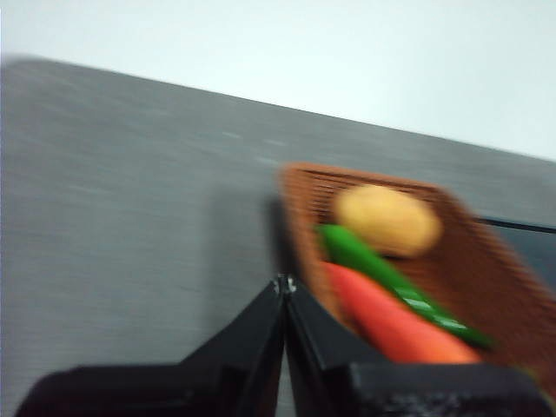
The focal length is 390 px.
Q1. Would a person carrying the brown wicker basket at [486, 261] over to the long green vegetable have to move it toward the right or the left side of the photo? Return JSON.
A1. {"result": "left"}

Q2. Quick one: in the image, is the red-orange carrot right of the brown wicker basket at [486, 261] or left of it? Return JSON.
A2. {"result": "left"}

